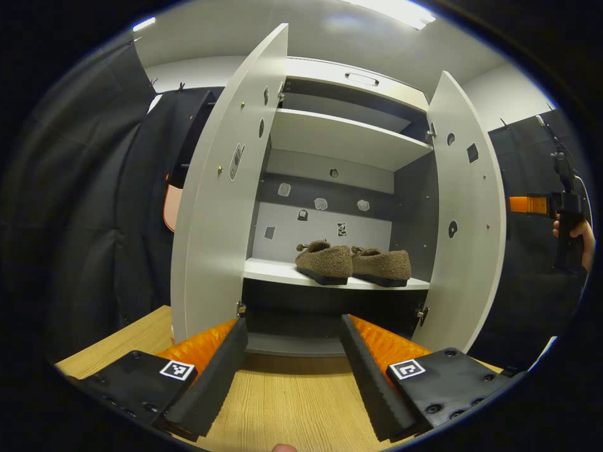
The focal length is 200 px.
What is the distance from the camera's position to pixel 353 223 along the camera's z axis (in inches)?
28.27

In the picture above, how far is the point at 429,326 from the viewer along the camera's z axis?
37.8 cm

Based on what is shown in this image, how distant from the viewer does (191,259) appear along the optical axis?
14.6 centimetres

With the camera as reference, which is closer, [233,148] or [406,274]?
[233,148]

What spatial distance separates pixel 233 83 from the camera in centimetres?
15.7

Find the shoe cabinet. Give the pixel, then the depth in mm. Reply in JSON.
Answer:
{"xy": [331, 135], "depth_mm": 567}

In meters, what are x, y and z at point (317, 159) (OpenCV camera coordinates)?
(0.060, -0.276, 0.700)

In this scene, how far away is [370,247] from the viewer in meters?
0.726

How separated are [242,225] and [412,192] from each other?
0.576m

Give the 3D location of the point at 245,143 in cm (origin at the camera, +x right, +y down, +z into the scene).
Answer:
(-7.8, -13.2, 25.3)

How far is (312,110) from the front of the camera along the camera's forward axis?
0.666 meters

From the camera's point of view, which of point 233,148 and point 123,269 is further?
point 123,269

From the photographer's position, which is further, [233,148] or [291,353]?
[291,353]

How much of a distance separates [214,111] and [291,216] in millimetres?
553

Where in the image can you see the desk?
(281, 408)

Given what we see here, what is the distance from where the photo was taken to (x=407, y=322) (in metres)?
0.479

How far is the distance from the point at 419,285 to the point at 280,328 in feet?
1.280

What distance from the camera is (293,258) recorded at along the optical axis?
698mm

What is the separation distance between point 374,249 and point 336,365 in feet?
1.342
